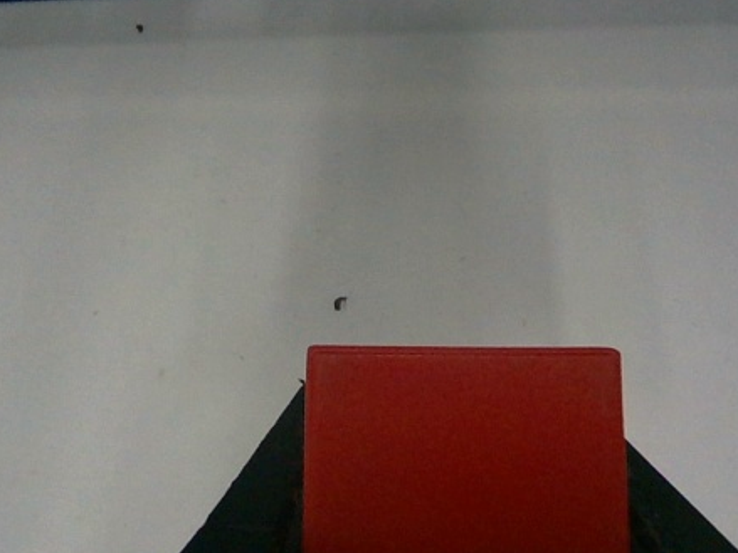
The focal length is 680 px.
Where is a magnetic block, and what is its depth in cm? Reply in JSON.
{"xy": [464, 479], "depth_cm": 7.1}
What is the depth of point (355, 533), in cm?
7.0
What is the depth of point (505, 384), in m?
0.073
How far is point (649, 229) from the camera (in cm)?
28.1
